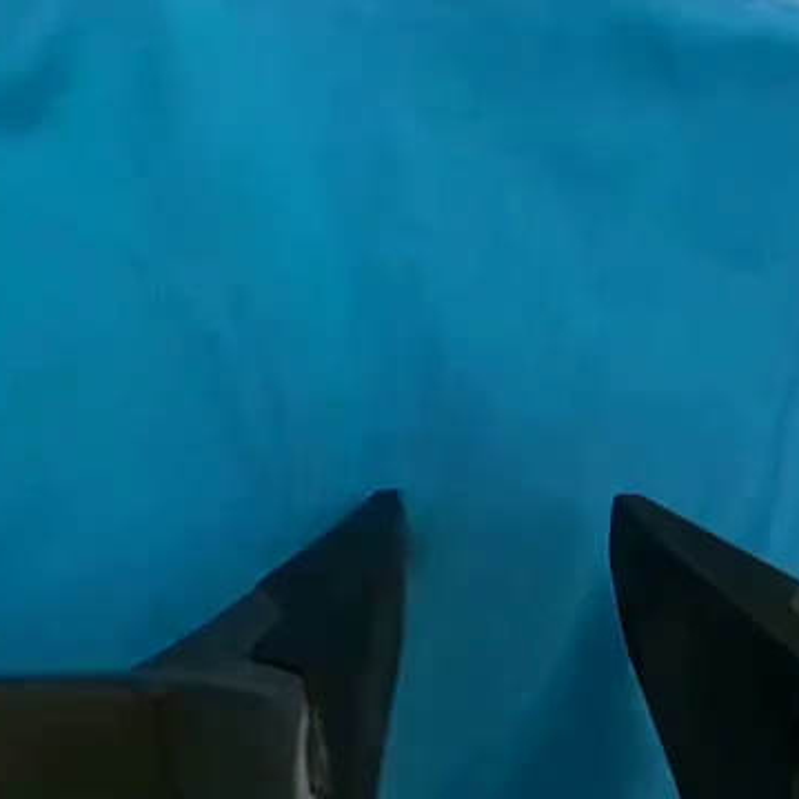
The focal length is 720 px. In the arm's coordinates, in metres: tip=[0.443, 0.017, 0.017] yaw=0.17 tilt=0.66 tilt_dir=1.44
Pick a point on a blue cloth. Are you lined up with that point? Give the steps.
Blue cloth: at (194, 267)
Going straight down, the gripper lands at: (486, 538)
Gap right in the picture ≈ -0.049 m
Gap up in the picture ≈ 0.043 m
Picture right, in the arm's axes = (cos(yaw), sin(yaw)) = (cos(0.17), sin(0.17)) = (0.986, 0.169)
Picture up, in the arm's axes = (-sin(yaw), cos(yaw)) = (-0.169, 0.986)
Move = gap right · picture right + gap up · picture up = -0.049 · (0.986, 0.169) + 0.043 · (-0.169, 0.986) = (-0.056, 0.034) m
New position = tip + move = (0.443, 0.017) + (-0.056, 0.034) = (0.387, 0.051) m
Distance to move = √((-0.056)² + 0.034²) = 0.066 m
Lined up (within 0.02 m)? 0.066 ≥ 0.02, so no
